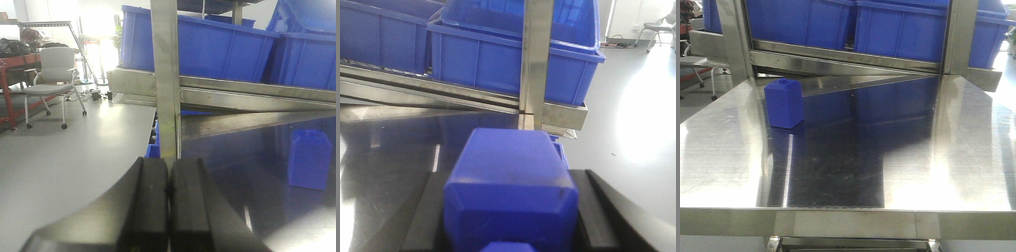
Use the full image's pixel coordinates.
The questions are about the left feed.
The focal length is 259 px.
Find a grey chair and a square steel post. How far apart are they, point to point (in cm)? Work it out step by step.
Grey chair: at (52, 74), depth: about 297.9 cm
Square steel post: at (167, 79), depth: about 67.2 cm
Offset across the image: about 131.7 cm
Depth offset = 297.9 - 67.2 = 230.7 cm
Straight-line distance = sqrt(offset across the image^2 + depth offset^2) = sqrt(131.7^2 + 230.7^2) = 265.6 cm
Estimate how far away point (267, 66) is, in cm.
83.1
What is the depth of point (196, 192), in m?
0.087
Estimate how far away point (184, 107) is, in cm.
71.7
